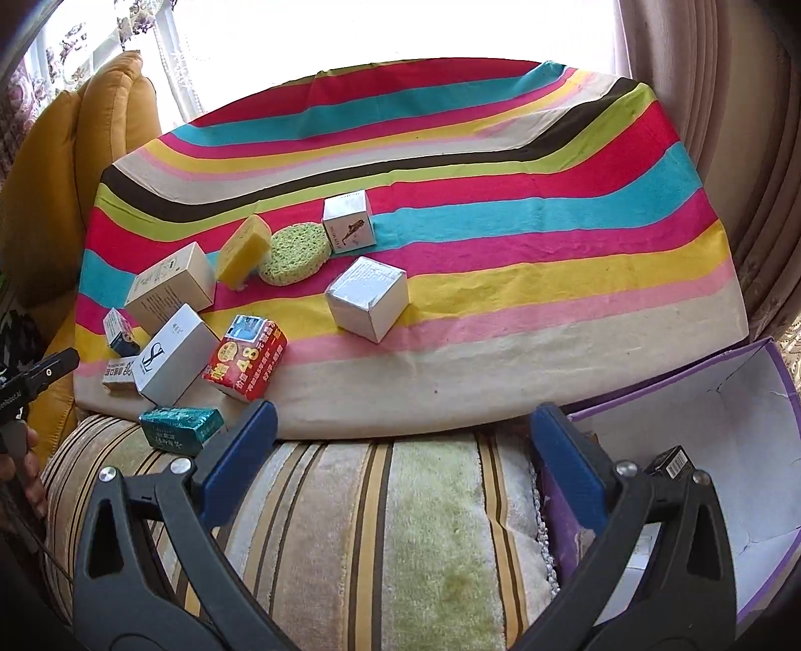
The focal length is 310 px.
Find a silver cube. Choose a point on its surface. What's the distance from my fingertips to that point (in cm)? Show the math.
Where the fingertips would meet: at (408, 396), depth ≈ 12.9 cm
Silver cube: at (368, 298), depth ≈ 19.6 cm
Forward = object depth - fingertip depth = 19.6 - 12.9 = 6.7 cm
Right of the fingertips ≈ -2.5 cm
Down from the fingertips ≈ -4.5 cm
Total distance = √(forward² + right² + down²) = √(6.7² + (-2.5)² + (-4.5)²) = 8.4 cm
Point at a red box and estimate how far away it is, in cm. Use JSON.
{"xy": [244, 358], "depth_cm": 18.4}
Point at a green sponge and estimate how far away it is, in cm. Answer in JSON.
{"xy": [295, 255], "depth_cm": 26.9}
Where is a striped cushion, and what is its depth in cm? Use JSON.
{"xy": [379, 526], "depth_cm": 11.9}
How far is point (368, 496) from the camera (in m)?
0.136
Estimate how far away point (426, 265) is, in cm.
25.6
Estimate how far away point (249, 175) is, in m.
0.465
